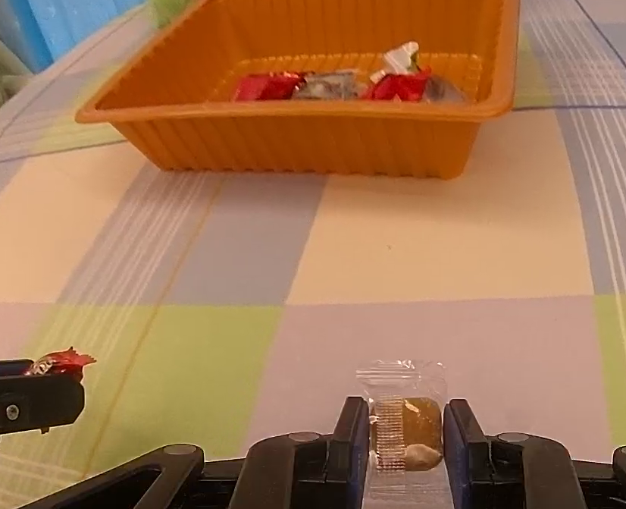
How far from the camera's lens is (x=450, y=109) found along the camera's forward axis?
0.26 m

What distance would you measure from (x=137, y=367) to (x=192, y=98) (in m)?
0.25

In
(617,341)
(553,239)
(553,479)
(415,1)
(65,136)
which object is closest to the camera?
(553,479)

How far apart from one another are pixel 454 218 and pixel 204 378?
15.1 centimetres

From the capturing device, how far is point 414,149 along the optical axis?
0.30 m

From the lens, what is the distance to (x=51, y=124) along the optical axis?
50.7cm

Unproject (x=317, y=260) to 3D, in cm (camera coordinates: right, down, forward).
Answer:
(0.2, 0.3, 29.2)

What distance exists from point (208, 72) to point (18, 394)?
34.8cm

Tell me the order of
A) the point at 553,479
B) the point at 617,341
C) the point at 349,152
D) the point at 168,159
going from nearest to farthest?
the point at 553,479 → the point at 617,341 → the point at 349,152 → the point at 168,159

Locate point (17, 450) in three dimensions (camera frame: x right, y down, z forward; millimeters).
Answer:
(-148, 92, 240)

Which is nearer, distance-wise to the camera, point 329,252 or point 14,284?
point 329,252

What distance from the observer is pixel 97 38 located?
0.70 m

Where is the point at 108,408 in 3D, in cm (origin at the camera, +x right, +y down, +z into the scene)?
(-9.8, 7.0, 24.9)

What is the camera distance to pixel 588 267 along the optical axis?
0.25 m

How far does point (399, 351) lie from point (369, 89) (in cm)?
16.9

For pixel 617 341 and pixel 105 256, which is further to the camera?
pixel 105 256

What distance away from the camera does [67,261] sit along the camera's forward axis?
34.1cm

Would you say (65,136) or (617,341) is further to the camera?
(65,136)

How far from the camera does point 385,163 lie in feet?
1.05

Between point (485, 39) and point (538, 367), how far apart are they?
283 millimetres

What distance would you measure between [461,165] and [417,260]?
0.231 ft

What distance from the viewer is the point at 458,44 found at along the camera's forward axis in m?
0.42

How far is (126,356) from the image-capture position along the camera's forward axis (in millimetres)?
271
